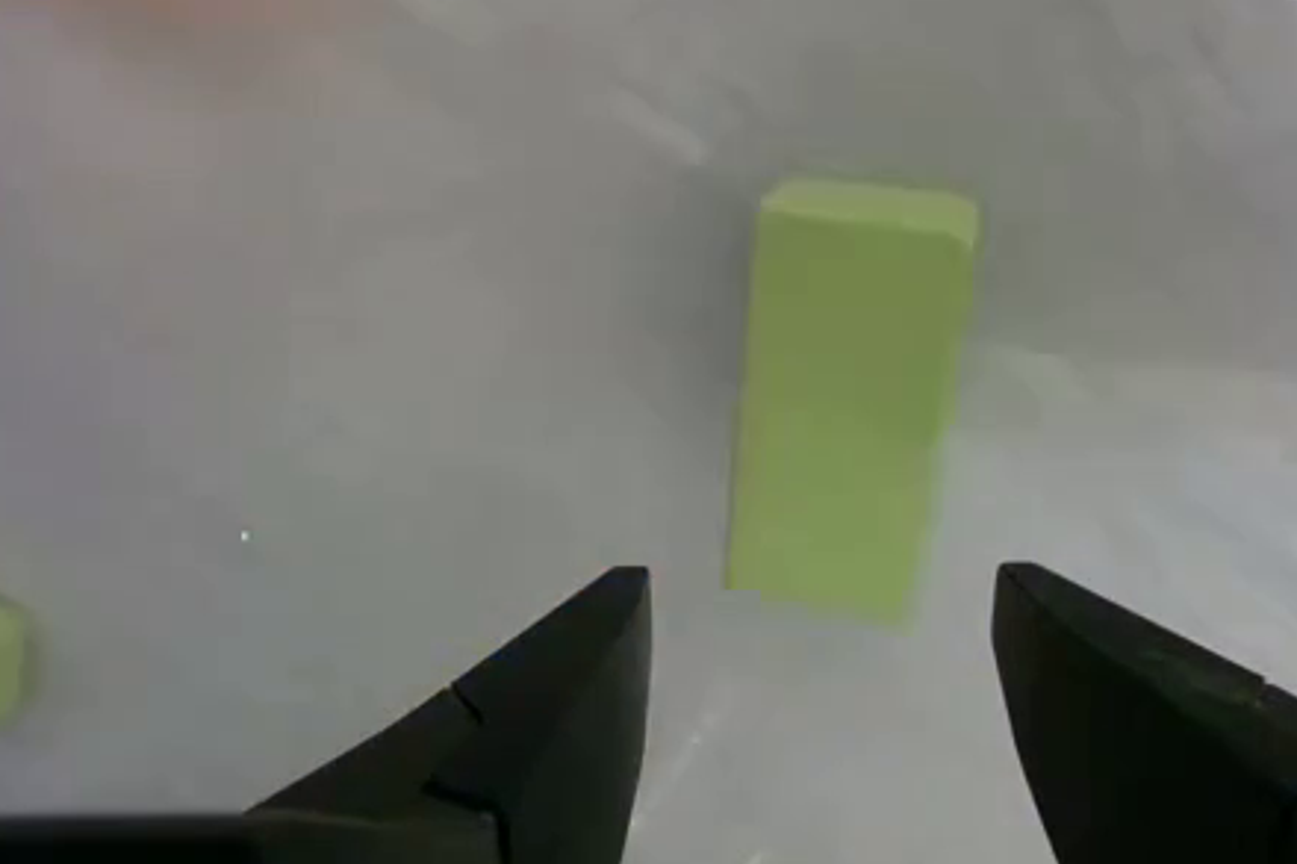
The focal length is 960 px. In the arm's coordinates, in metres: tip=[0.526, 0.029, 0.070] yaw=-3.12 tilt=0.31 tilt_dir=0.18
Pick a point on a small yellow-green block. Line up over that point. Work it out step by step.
Small yellow-green block: at (847, 396)
Where the gripper would land: (902, 487)
Offset right in the picture ≈ -0.009 m
Offset up in the picture ≈ 0.013 m
Picture right, in the arm's axes = (cos(yaw), sin(yaw)) = (cos(-3.12), sin(-3.12)) = (-1.000, -0.022)
Picture up, in the arm's axes = (-sin(yaw), cos(yaw)) = (0.022, -1.000)
Move = offset right · picture right + offset up · picture up = -0.009 · (-1.000, -0.022) + 0.013 · (0.022, -1.000) = (0.009, -0.013) m
Goal = tip + move = (0.526, 0.029) + (0.009, -0.013) = (0.535, 0.016) m
Distance to move = √(0.009² + (-0.013)²) = 0.016 m
Lined up before the move (within 0.02 m)? 0.016 < 0.02, so yes
